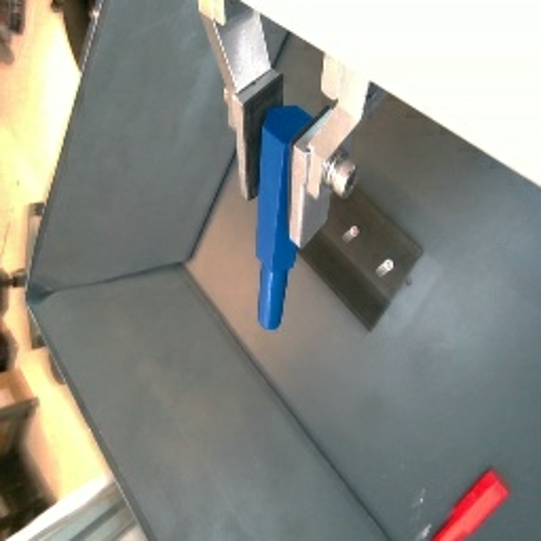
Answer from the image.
**Question:** Can you tell how far the spot at pixel (117, 239) is from the camera, in centimeters? Use a full sentence.
**Answer:** The camera is separated from the spot at pixel (117, 239) by 49.5 cm.

**Question:** Tell me whether the spot at pixel (392, 267) is closer to the camera than the spot at pixel (110, 144). Reply YES or NO.
**Answer:** YES

**Question:** Estimate how far from the lens the spot at pixel (212, 497) is. Report lengths in centimeters. Use a full sentence.
**Answer:** In camera coordinates, the spot at pixel (212, 497) has a depth of 40.5 cm.

**Question:** The spot at pixel (421, 174): more than 24 cm from the lens or not? Reply YES or NO.
**Answer:** YES

**Question:** What's the distance from my viewpoint to the spot at pixel (24, 349), in centimeters? Use a full sentence.
**Answer:** The distance between the camera and the spot at pixel (24, 349) comes out to 179.6 cm.

**Question:** Give me the direct distance from the spot at pixel (392, 267) to the spot at pixel (212, 497). Report lengths in centimeters. Use a full sentence.
**Answer:** The actual distance between the spot at pixel (392, 267) and the spot at pixel (212, 497) is close to 30.1 cm.

